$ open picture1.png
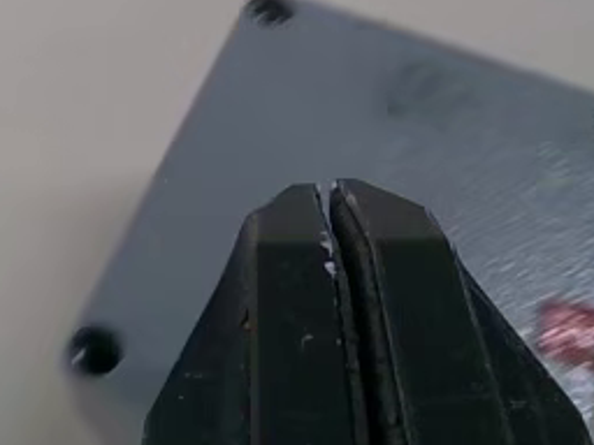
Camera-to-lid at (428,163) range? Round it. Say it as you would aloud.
Five inches
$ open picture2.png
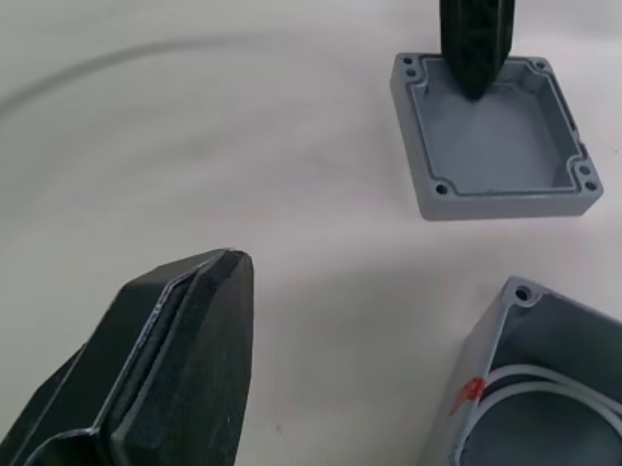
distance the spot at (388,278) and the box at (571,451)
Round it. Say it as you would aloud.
Three inches
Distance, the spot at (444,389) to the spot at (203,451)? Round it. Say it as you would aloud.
Five inches
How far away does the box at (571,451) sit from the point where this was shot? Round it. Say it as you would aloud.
Seven inches
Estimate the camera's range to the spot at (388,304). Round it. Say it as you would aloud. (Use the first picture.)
Three inches
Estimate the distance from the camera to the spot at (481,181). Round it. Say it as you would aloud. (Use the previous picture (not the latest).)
Five inches
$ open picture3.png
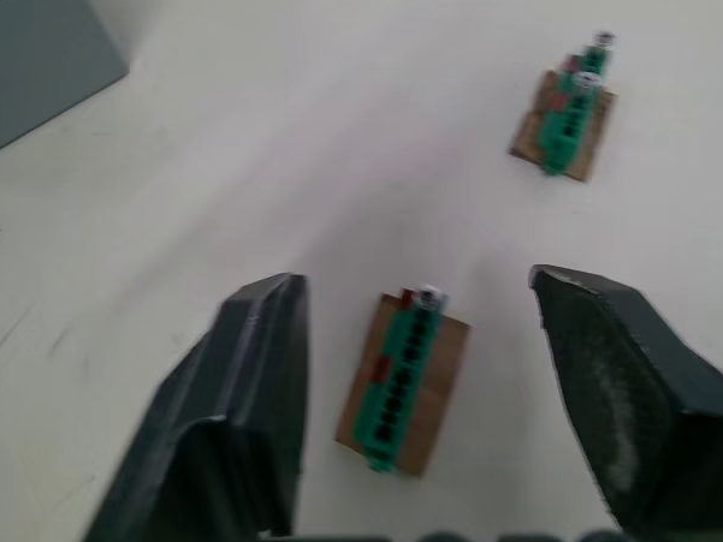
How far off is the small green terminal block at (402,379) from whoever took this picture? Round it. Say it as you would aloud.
Five inches
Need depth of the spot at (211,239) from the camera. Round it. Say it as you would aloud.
Six inches
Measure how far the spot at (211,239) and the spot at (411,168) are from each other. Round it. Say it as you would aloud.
Three inches
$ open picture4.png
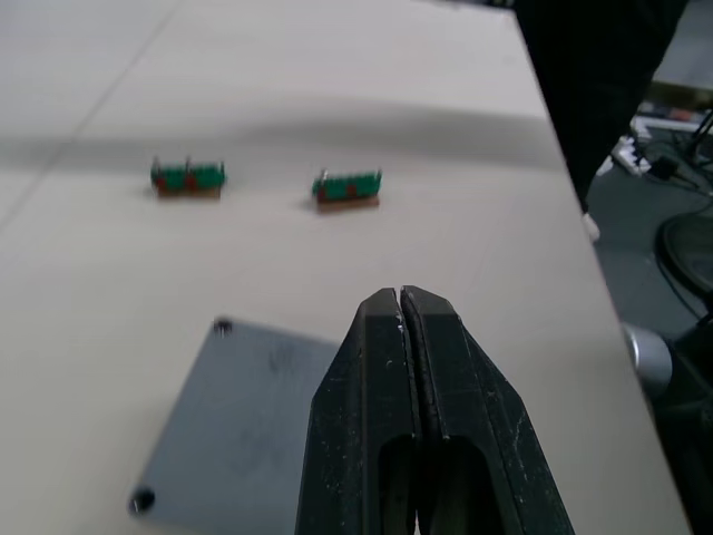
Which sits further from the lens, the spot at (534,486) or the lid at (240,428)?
The lid at (240,428)
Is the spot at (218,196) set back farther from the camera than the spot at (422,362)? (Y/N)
Y
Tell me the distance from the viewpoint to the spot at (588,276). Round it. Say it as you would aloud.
Twelve inches
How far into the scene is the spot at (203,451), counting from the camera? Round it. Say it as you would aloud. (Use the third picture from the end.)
Three inches
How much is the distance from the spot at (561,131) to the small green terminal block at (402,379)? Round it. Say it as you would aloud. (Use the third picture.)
Four inches
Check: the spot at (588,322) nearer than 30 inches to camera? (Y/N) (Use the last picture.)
Y
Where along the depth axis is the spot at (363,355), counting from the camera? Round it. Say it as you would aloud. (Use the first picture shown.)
Three inches
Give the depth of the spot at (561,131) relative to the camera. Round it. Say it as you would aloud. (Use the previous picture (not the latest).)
Six inches
